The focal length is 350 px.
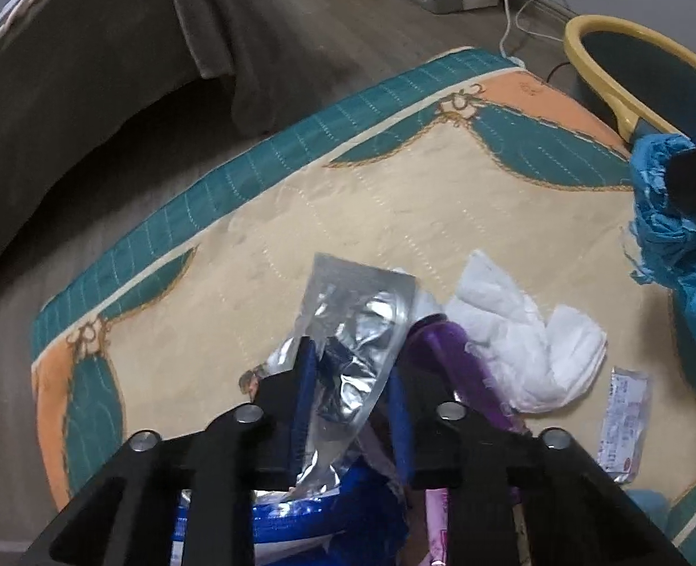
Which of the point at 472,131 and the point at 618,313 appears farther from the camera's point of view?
the point at 472,131

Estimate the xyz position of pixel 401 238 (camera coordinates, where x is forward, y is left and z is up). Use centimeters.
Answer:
(19.7, -3.0, 2.5)

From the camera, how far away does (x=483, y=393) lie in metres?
0.127

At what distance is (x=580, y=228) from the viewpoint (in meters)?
0.170

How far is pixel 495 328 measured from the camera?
15.9 centimetres

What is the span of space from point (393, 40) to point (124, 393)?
0.876m

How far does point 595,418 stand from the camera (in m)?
0.131

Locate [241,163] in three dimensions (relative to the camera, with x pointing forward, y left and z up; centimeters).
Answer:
(23.3, 7.7, 8.4)

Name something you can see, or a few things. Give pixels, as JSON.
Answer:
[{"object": "silver foil wrapper", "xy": [357, 316]}]

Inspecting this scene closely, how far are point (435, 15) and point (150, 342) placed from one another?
1.010 m

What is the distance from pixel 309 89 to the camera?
663mm

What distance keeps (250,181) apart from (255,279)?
0.233 ft

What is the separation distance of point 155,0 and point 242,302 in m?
0.550

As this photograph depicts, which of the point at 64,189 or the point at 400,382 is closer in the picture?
the point at 400,382

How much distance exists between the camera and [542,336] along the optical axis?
0.150 m

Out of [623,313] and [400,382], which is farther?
[623,313]

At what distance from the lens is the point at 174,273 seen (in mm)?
214

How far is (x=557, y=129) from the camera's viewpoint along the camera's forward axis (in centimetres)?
19.9
